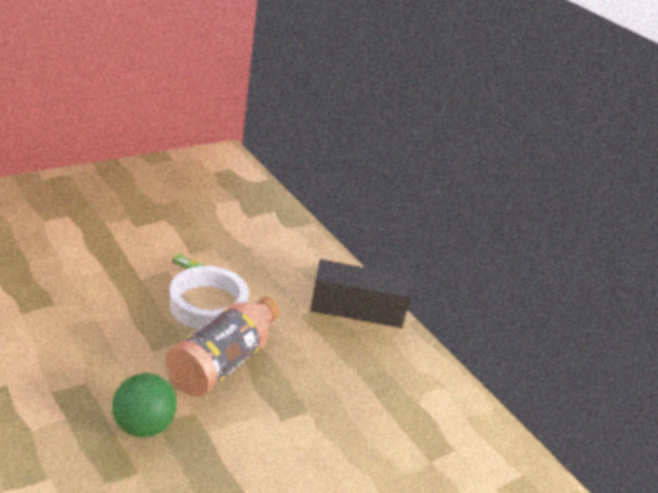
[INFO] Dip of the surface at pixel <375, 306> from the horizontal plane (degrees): 90 deg
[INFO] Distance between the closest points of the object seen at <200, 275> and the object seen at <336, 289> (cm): 8.0 centimeters
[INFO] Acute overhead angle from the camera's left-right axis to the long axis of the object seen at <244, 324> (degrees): 57 deg
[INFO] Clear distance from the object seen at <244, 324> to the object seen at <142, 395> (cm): 3.2 centimeters
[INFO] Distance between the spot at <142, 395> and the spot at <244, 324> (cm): 15.6 centimeters
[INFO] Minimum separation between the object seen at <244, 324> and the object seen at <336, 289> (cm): 6.0 centimeters
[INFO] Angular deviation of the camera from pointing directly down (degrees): 55 deg
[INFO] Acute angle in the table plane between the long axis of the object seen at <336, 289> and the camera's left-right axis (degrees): 6 deg
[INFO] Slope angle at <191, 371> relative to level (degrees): 90 deg
